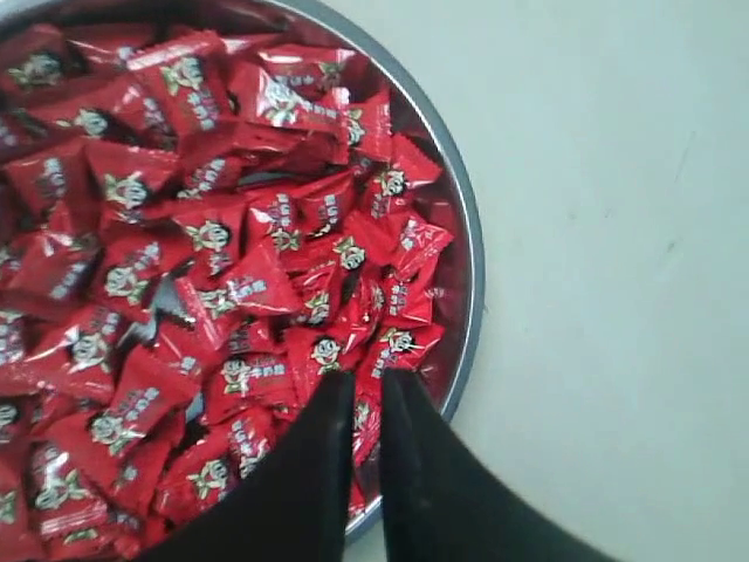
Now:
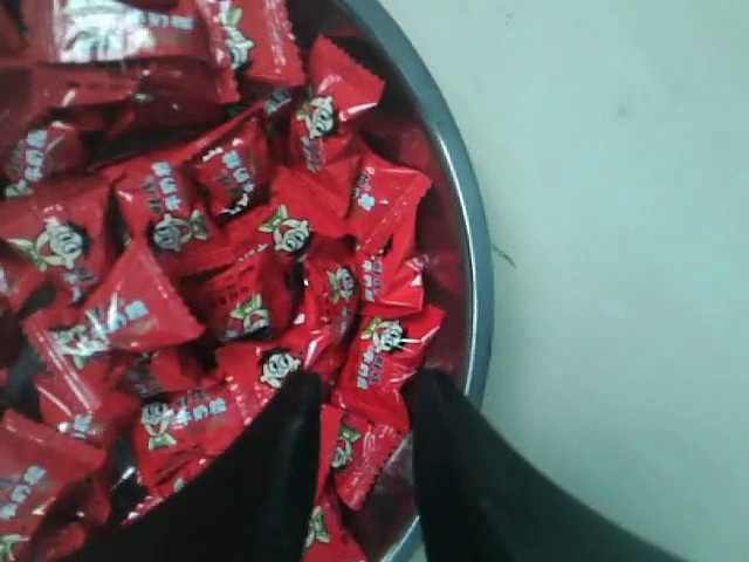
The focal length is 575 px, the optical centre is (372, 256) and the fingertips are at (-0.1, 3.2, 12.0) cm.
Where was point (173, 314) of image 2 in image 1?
[280, 294]
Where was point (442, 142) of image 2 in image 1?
[466, 212]
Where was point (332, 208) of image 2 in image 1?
[383, 245]
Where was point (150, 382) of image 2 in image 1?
[242, 342]
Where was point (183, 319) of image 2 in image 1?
[287, 298]
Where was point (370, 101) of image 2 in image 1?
[428, 179]
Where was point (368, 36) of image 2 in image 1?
[433, 139]
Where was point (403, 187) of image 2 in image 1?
[433, 238]
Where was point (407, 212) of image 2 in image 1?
[432, 256]
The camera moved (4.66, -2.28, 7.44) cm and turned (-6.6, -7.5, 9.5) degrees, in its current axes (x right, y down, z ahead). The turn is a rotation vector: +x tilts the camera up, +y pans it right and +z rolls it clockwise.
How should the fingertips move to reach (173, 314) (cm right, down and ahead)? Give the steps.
In image 1: (280, 294)
Lens distortion: small
Without the rotation = (280, 294) rotated by (6.6, 7.5, -9.5) degrees = (358, 236)
Parallax in x = 358 - 173 = 185 px
Pixels from centre = 358 - 372 = -14 px
Depth = (focal length × move right - pixels from centre × move ahead) / parallax = (575 × 4.66 - (-14) × 7.44) / 185 = (2679.5 - (-104.16)) / 185 = 2783.66 / 185 = 15.0 cm
Right of the camera = (x - centre x) × depth / focal length = (173 - 372) × 15.0 / 575 = -5.2 cm
Down from the camera = (y - centre y) × depth / focal length = (314 - 256) × 15.0 / 575 = 1.5 cm
From the fingertips = (right, down, depth) - fingertips = (-5.2, 1.5, 15.0) - (-0.1, 3.2, 12.0) = (-5.1, -1.7, 3.0) cm
Is that point where the fingertips would close? no
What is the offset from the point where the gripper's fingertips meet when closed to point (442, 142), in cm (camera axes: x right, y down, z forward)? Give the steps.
In image 1: (466, 212)
Lens distortion: small
Without the rotation = (466, 212) rotated by (6.6, 7.5, -9.5) degrees = (533, 120)
Parallax in x = 533 - 442 = 91 px
Pixels from centre = 533 - 372 = 161 px
Depth = (focal length × move right - pixels from centre × move ahead) / parallax = (575 × 4.66 - 161 × 7.44) / 91 = (2679.5 - 1197.84) / 91 = 1481.66 / 91 = 16.3 cm
Right of the camera = (x - centre x) × depth / focal length = (442 - 372) × 16.3 / 575 = 2.0 cm
Down from the camera = (y - centre y) × depth / focal length = (142 - 256) × 16.3 / 575 = -3.2 cm
From the fingertips = (right, down, depth) - fingertips = (2.0, -3.2, 16.3) - (-0.1, 3.2, 12.0) = (2.1, -6.4, 4.3) cm
Is that point where the fingertips would close? no
